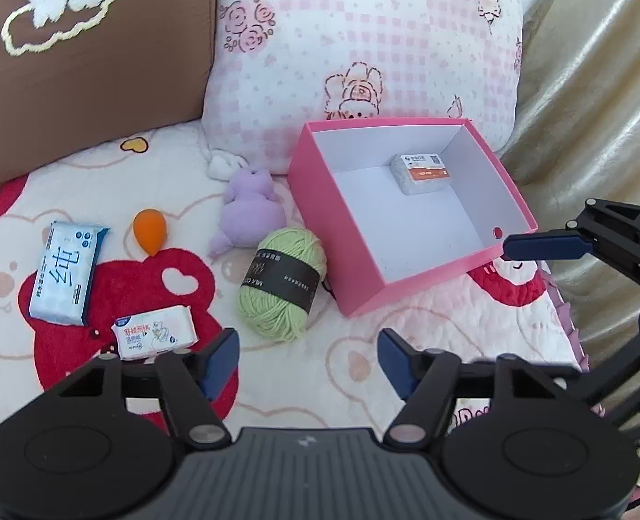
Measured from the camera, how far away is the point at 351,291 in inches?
14.17

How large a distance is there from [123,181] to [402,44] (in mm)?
437

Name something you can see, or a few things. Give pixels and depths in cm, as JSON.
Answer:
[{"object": "small orange-and-white card pack", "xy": [422, 179], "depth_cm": 48.6}, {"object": "purple plush", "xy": [251, 211], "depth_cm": 38.5}, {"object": "blue tissue pack", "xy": [65, 270], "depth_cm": 30.5}, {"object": "small wipes pack", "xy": [155, 332], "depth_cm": 31.4}, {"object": "pink checked pillow", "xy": [370, 56], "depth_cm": 41.4}, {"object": "orange teardrop sponge", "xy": [150, 228], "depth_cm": 34.5}]

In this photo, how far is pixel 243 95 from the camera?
0.377 metres

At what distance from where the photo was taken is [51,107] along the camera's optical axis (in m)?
0.286

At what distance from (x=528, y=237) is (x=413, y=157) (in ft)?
1.137

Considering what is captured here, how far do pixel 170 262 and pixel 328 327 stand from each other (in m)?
0.197

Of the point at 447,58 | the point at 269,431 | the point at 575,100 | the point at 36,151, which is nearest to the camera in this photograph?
the point at 269,431

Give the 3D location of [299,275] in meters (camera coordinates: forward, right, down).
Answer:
(0.336, -0.020, 0.015)

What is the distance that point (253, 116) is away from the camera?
0.387 meters

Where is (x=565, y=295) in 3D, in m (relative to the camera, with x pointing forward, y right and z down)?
(0.728, 0.649, 0.096)

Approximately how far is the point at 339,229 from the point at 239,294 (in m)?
0.122

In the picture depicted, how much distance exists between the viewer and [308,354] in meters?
0.369

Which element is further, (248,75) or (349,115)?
(349,115)

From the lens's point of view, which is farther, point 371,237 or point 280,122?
point 371,237

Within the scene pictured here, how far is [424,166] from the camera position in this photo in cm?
49.9

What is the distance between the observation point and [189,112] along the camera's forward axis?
1.410ft

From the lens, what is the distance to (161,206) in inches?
15.26
